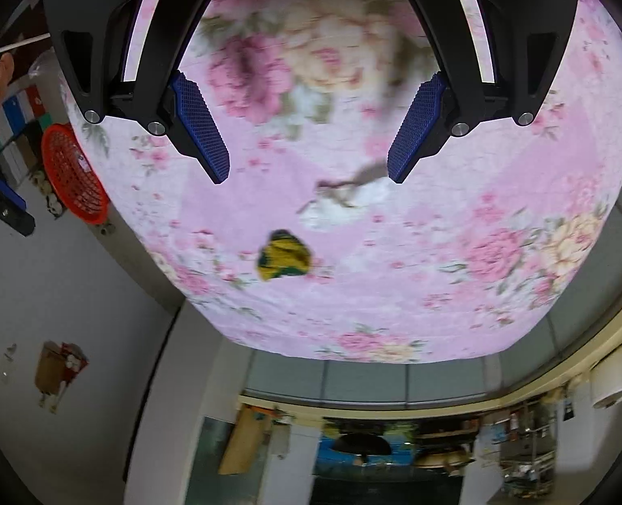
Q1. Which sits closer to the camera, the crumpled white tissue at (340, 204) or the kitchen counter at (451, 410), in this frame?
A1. the crumpled white tissue

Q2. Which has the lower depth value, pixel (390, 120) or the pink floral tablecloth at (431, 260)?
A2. pixel (390, 120)

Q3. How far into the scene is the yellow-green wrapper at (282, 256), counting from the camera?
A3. 0.242 metres

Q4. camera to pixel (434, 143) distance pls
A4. 0.076 metres

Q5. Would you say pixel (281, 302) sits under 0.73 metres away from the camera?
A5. yes

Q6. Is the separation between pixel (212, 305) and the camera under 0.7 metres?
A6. yes

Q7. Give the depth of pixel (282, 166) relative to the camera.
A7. 0.195 metres

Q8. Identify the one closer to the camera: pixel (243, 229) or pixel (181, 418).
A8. pixel (243, 229)

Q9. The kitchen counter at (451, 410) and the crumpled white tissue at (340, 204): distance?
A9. 1.037 metres

